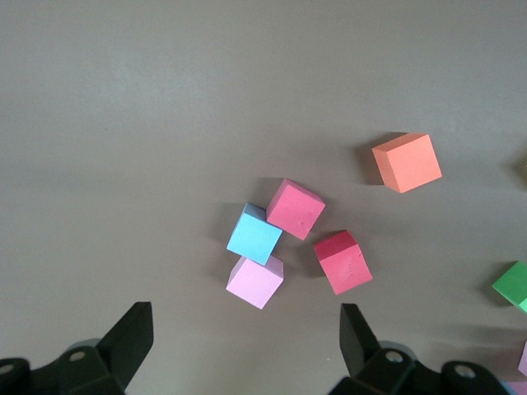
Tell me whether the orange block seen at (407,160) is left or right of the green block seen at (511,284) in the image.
left

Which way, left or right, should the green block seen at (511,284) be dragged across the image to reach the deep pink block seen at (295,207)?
left

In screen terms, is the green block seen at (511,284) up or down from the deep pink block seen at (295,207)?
down

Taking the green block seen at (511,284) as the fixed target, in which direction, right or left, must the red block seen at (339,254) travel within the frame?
right

